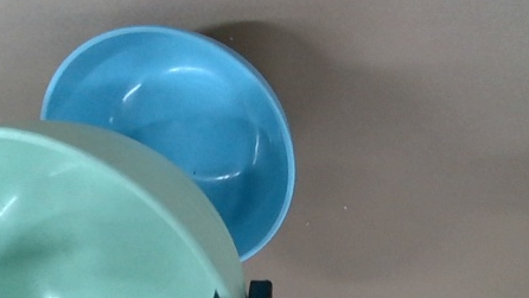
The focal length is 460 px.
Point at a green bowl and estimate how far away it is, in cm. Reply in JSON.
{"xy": [51, 240], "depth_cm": 17.3}
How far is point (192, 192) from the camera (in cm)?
14.1
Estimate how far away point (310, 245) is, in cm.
29.1
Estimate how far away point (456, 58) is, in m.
0.233
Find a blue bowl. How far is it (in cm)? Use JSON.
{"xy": [167, 88], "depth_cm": 25.8}
